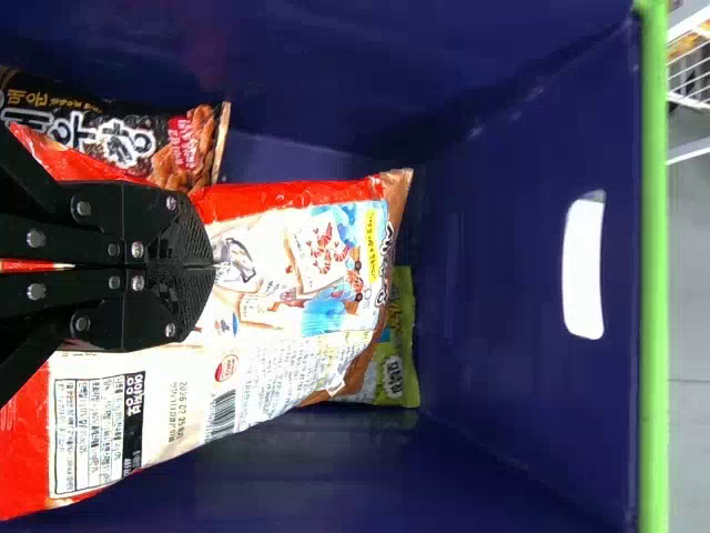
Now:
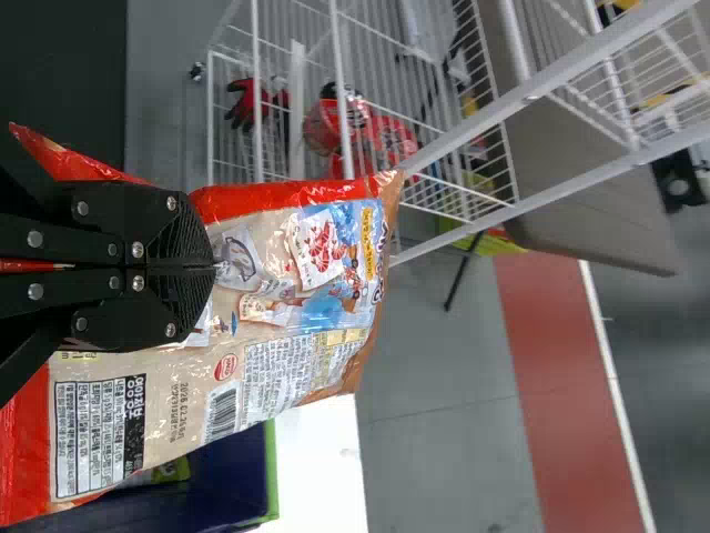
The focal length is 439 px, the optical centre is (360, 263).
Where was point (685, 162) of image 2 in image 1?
out of view
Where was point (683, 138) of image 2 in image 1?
out of view
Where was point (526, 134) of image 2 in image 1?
out of view
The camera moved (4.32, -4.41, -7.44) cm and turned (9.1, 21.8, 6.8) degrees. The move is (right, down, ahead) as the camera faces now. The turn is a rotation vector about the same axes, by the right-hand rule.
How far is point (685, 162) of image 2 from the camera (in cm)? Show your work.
Match in image 1: out of view, so can't triangulate
Depth by eye ~ 387.5 cm
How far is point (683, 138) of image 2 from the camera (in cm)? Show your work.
Match in image 1: out of view, so can't triangulate
Depth by eye ~ 49.3 cm
